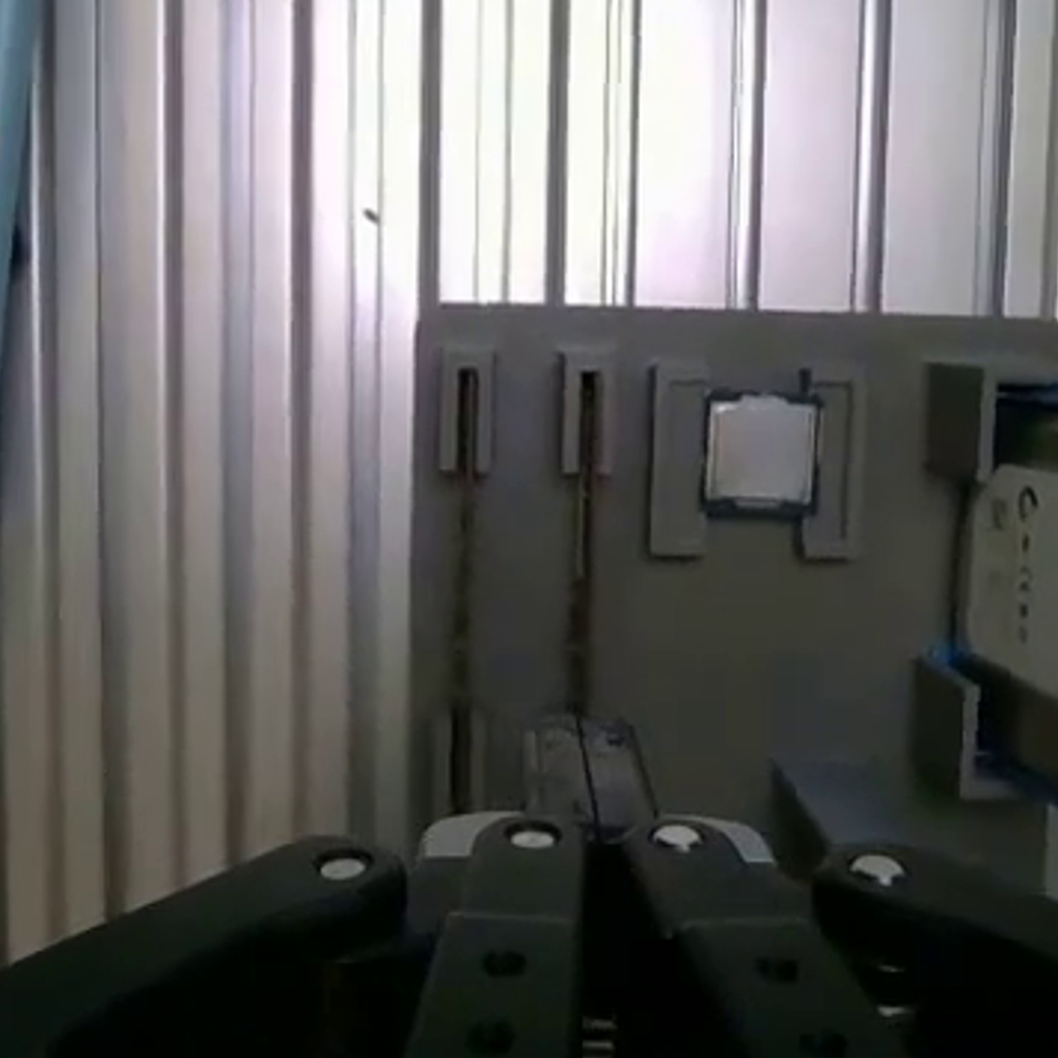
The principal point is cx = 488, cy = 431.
Query: From the gripper camera's point of view, where exactly is the square chip? Please answer with x, y, z in m using the axes x right, y down, z forward.
Result: (0.082, 0.007, 0.355)
Query: Locate the ram in 3D relative to the camera. Output x, y, z in m, where the axes are x right, y down, z forward.
Result: (0.028, 0.046, 0.365)
